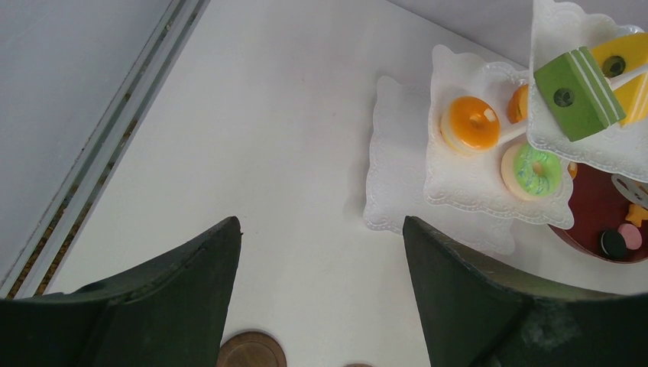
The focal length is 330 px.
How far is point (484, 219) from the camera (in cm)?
51.3
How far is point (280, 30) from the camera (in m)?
0.516
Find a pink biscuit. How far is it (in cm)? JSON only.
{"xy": [628, 231], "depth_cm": 56.7}
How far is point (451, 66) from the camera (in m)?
0.389
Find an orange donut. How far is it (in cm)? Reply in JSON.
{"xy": [468, 120], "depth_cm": 36.0}
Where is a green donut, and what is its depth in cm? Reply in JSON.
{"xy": [536, 164], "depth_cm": 37.0}
